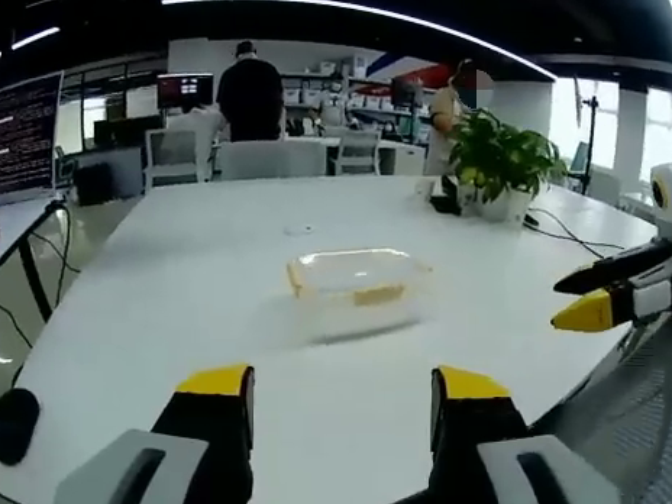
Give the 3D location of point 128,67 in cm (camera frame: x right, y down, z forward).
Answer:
(-390.0, -329.2, 389.4)

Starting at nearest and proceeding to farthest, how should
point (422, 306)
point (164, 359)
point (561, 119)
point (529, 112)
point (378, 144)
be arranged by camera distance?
point (164, 359), point (422, 306), point (378, 144), point (561, 119), point (529, 112)

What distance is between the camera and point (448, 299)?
18.12 inches

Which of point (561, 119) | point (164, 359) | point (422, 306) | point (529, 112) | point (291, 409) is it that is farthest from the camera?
point (529, 112)

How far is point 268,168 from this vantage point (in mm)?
1283

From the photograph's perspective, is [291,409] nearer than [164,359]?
Yes

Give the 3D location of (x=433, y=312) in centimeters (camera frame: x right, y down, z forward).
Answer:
(14.2, 9.0, 42.7)

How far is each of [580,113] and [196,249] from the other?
2421mm

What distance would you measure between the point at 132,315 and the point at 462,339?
1.524 feet

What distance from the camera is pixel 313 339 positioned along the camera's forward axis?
1.217ft

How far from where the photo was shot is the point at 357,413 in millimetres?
270

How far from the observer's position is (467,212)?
917 mm

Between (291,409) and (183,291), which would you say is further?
(183,291)

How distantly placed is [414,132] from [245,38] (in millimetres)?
3708

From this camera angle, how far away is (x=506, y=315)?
414 millimetres

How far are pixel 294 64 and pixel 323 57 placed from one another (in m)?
0.639

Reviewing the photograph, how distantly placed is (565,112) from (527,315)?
652.9cm

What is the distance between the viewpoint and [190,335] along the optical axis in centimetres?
35.5

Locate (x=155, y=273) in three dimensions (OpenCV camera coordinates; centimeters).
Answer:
(-32.7, 4.4, 48.7)

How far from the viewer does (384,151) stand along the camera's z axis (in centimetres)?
356.1

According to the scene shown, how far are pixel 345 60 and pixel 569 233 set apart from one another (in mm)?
6118

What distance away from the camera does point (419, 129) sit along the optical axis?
457.7 centimetres
